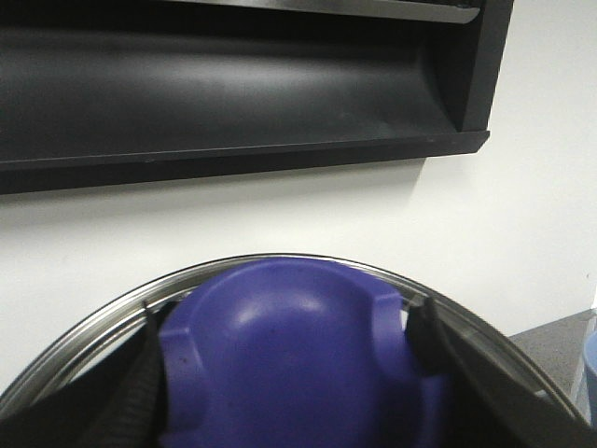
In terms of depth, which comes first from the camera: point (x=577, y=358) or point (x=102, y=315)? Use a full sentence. Of point (x=577, y=358) and point (x=102, y=315), nearest the camera position is point (x=102, y=315).
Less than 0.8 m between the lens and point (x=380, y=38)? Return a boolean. true
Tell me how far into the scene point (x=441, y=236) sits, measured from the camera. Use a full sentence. The distance from the camera to point (x=441, y=236) is 0.566 m.
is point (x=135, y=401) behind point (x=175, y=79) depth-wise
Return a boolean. false
